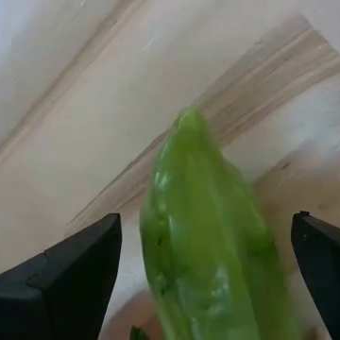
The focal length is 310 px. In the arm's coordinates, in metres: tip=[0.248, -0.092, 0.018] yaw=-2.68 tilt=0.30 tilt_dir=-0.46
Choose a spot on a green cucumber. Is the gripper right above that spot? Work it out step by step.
Green cucumber: pixel (200, 255)
Going straight down, the gripper lands at: (208, 226)
Gap right in the image ≈ -0.001 m
Gap up in the image ≈ -0.005 m
Image right, in the arm's axes = (cos(yaw), sin(yaw)) = (cos(-2.68), sin(-2.68)) = (-0.895, -0.445)
Image up, in the arm's axes = (-sin(yaw), cos(yaw)) = (0.445, -0.895)
Move = gap right * image right + gap up * image up = -0.001 * (-0.895, -0.445) + (-0.005) * (0.445, -0.895) = (-0.001, 0.005) m
Target = tip + move = (0.248, -0.092) + (-0.001, 0.005) = (0.247, -0.087) m
Distance to move = sqrt((-0.001)^2 + 0.005^2) = 0.005 m
Lined up (within 0.02 m)? 0.005 < 0.02, so yes
